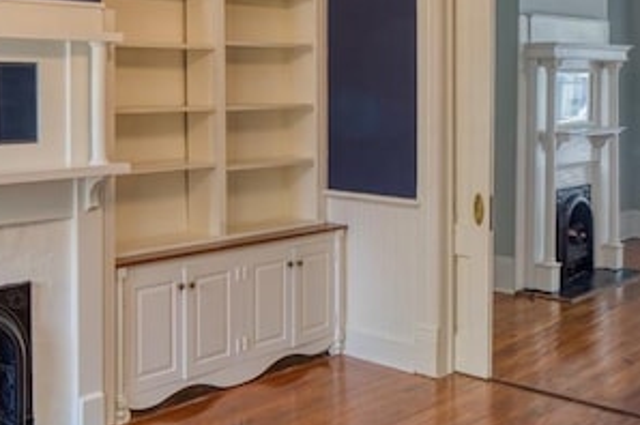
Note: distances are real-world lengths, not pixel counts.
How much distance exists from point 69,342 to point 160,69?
1.51 m

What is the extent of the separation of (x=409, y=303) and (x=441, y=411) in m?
0.72

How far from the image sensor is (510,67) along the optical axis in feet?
21.3

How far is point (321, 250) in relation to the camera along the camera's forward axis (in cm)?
499

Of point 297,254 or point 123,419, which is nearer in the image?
point 123,419

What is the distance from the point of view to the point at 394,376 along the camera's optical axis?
478 cm

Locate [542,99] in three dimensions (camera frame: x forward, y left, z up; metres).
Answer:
(6.58, -1.62, 0.83)

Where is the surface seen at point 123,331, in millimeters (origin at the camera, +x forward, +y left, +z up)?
(4032, 880, -528)

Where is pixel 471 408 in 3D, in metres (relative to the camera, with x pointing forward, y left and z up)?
(4.33, -0.70, -0.91)

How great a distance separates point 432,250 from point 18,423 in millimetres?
2218

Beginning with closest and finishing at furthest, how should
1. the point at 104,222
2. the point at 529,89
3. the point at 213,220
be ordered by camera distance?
the point at 104,222 < the point at 213,220 < the point at 529,89

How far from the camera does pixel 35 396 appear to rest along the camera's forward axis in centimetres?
368

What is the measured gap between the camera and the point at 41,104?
3.52 metres

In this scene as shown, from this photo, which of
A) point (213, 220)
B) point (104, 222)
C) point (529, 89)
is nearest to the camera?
point (104, 222)

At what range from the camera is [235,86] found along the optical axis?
4931 millimetres

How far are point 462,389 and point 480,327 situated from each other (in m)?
0.36

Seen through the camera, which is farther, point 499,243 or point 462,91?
point 499,243

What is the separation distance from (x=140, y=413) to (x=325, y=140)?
6.00ft

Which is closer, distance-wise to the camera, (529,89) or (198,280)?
(198,280)

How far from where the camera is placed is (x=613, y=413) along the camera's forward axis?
4.31 metres

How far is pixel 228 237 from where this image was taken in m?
4.51

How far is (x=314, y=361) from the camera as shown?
16.4 ft

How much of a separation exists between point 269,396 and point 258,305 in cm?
46
